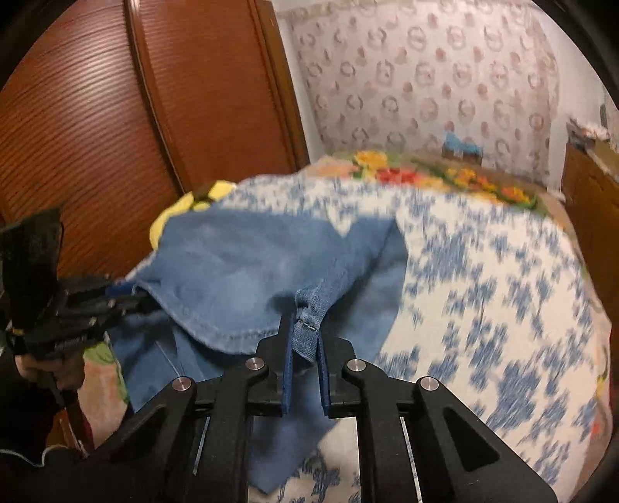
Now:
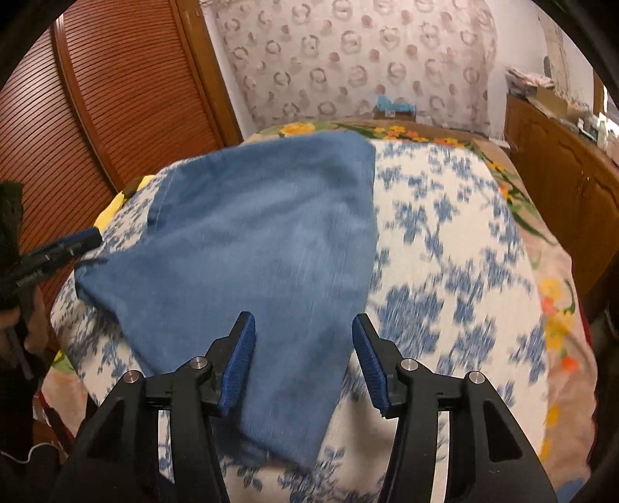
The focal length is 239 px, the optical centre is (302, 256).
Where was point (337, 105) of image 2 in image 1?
[406, 137]
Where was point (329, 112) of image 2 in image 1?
[397, 143]
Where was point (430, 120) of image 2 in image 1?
[494, 164]
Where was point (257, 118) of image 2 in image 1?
[325, 139]
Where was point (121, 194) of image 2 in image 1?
[190, 195]
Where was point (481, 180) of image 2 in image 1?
[567, 256]
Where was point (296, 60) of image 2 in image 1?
[370, 85]
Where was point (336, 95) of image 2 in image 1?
[406, 126]
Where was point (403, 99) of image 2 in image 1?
[471, 139]
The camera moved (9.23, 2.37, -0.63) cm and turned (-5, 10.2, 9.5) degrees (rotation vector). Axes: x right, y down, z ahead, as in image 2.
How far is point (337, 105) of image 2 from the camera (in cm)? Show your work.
In image 1: (406, 137)
Lens distortion: too large to triangulate
Depth ≈ 172.2 cm
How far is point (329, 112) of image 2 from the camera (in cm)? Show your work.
In image 1: (397, 143)
Lens distortion: too large to triangulate
Depth ≈ 179.7 cm
